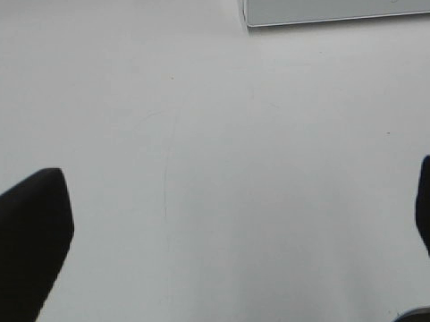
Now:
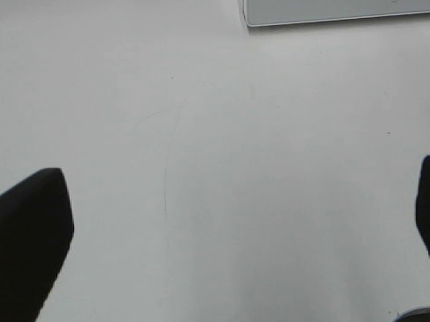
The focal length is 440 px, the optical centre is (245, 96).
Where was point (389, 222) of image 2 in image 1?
[389, 221]
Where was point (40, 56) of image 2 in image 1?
[40, 56]
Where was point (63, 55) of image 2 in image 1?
[63, 55]
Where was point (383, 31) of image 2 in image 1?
[382, 31]
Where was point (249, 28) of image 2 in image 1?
[249, 28]
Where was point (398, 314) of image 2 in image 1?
[398, 314]
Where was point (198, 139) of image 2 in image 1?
[198, 139]
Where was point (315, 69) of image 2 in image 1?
[314, 69]
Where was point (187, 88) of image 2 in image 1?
[187, 88]
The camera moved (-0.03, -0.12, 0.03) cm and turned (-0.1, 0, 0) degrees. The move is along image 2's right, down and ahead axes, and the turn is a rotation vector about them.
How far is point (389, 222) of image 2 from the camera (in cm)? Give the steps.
Match in image 1: (389, 221)
Lens distortion: small
With the camera's turn undone = (389, 221) rotated by (0.1, 0, 0) degrees = (389, 220)
Parallax in y = 220 - 222 = -2 px, too small to triangulate
Estimated depth ≈ 37.4 cm
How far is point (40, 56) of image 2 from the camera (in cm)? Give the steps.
Match in image 1: (40, 56)
Lens distortion: small
With the camera's turn undone = (40, 56) rotated by (0.1, 0, 0) degrees = (40, 55)
Parallax in y = 55 - 56 = -1 px, too small to triangulate
Estimated depth ≈ 52.4 cm
